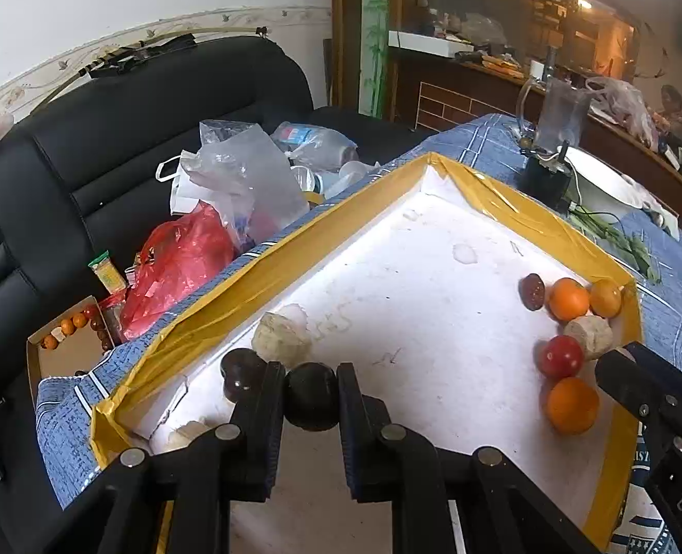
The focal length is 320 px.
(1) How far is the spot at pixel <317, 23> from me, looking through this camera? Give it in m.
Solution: 1.110
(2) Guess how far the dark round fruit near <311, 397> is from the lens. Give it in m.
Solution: 0.105
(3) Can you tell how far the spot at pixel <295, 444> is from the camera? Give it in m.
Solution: 0.133
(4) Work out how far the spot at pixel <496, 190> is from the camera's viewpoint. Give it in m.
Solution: 0.250
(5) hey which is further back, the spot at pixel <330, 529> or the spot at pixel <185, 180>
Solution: spot at pixel <185, 180>
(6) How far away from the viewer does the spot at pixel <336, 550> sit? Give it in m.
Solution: 0.100
